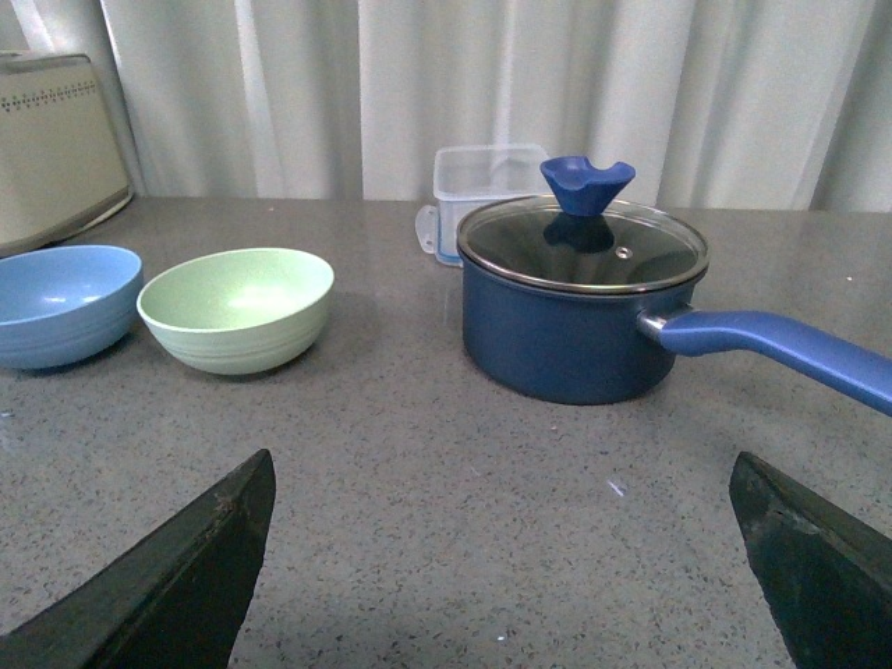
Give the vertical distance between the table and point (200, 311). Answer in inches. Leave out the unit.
0.9
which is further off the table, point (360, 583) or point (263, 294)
point (263, 294)
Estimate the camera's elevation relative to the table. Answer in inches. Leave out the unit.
8.6
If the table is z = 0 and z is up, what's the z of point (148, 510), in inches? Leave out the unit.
0.0
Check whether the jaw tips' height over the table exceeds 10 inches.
nope
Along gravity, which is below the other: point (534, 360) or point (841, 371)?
point (534, 360)
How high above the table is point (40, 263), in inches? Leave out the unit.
1.8
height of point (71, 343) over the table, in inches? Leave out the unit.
1.1
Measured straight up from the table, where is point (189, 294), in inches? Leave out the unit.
1.5
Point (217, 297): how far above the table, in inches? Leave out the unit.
1.1
